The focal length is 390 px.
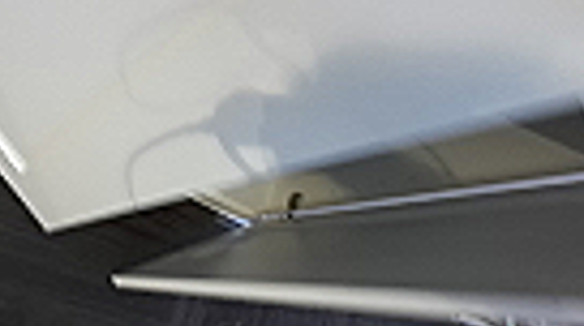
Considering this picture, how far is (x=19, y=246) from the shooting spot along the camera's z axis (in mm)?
715

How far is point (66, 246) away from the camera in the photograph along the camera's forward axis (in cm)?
77.0

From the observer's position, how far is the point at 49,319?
0.718 metres

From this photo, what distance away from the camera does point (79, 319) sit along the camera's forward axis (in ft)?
2.472

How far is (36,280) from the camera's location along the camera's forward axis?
2.360ft

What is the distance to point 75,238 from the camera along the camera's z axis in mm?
786

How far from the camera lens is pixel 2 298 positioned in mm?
676

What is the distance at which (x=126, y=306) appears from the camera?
2.708 feet

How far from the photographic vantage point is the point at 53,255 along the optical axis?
29.52 inches
